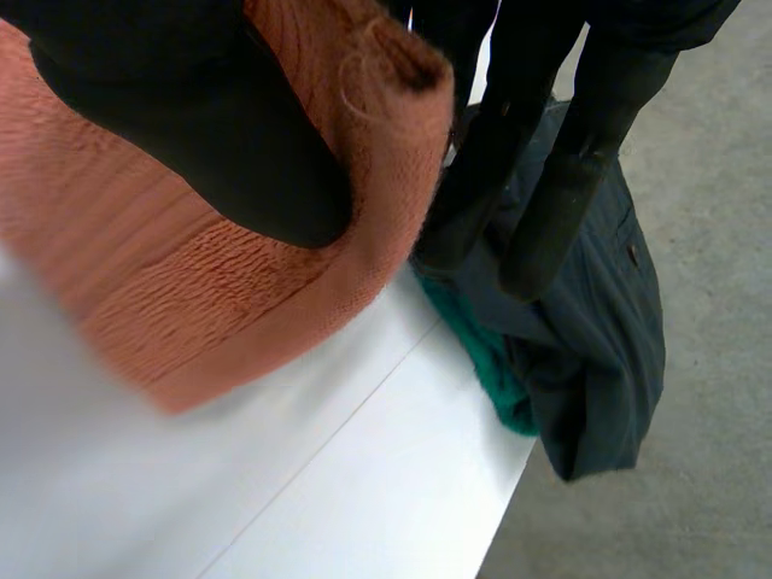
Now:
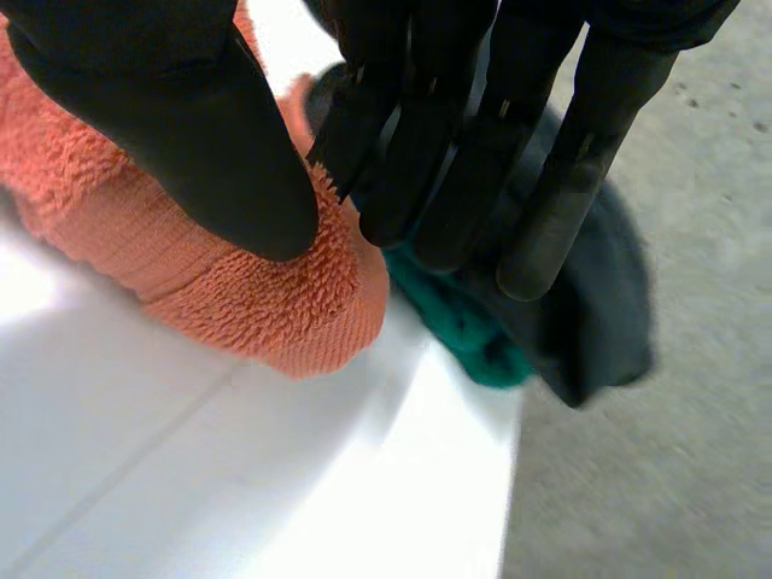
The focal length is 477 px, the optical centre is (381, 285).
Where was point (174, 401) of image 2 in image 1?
[316, 432]
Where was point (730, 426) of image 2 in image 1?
[736, 471]
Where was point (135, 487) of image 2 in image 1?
[293, 482]
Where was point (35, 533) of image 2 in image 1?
[252, 500]
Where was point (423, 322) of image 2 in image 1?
[476, 376]
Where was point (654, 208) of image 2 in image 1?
[727, 265]
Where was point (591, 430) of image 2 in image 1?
hidden
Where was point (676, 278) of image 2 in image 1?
[727, 332]
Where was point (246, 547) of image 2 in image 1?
[340, 520]
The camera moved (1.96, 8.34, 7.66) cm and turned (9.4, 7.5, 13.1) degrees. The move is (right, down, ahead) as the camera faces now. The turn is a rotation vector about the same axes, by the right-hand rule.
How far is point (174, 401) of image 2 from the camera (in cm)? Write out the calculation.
Match in image 1: (316, 432)
Lens distortion: small
Corrected for the turn = (316, 432) rotated by (-9.4, -7.5, -13.1) degrees = (293, 547)
Parallax in y = 547 - 401 = 146 px
Pixels from centre = 547 - 285 = 262 px
Depth = (focal length × move down - pixels from centre × move ahead) / parallax = (477 × 8.34 - 262 × 7.66) / 146 = (3978.18 - 2006.92) / 146 = 1971.26 / 146 = 13.5 cm
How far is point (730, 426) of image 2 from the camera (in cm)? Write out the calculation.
Match in image 1: (736, 471)
Lens distortion: small
Corrected for the turn = (736, 471) rotated by (-9.4, -7.5, -13.1) degrees = (705, 466)
Parallax in y = 466 - 426 = 40 px
Pixels from centre = 466 - 285 = 181 px
Depth = (focal length × move down - pixels from centre × move ahead) / parallax = (477 × 8.34 - 181 × 7.66) / 40 = (3978.18 - 1386.46) / 40 = 2591.72 / 40 = 64.8 cm
